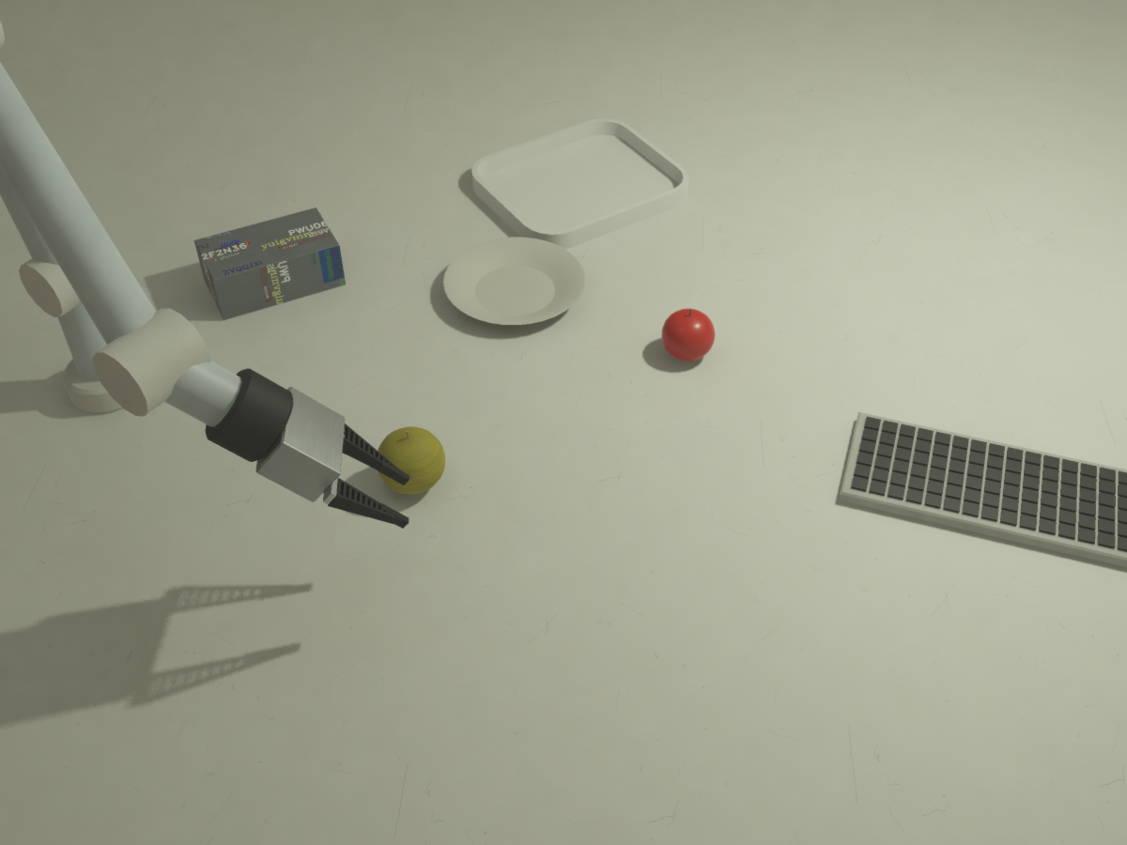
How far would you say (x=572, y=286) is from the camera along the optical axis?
1524 millimetres

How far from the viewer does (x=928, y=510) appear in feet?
4.136

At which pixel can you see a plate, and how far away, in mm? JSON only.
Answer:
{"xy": [515, 281], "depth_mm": 1549}

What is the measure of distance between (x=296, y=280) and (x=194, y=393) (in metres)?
0.513

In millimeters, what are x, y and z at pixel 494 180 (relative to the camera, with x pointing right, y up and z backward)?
(-97, 339, -1713)

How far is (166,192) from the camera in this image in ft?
5.573

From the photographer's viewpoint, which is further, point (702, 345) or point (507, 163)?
point (507, 163)

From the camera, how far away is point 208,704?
1.112 meters

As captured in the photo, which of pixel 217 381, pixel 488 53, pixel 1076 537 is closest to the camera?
pixel 217 381

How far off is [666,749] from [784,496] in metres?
0.333

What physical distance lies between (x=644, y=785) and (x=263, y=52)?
1418mm

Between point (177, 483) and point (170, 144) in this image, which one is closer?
point (177, 483)

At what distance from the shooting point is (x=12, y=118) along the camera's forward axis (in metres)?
1.077

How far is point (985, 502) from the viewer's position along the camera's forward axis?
49.76 inches

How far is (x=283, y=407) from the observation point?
1.050m

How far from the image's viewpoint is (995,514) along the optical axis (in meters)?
1.252

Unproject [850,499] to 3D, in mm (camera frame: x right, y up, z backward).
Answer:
(300, -81, -1281)

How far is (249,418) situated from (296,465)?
0.058 metres
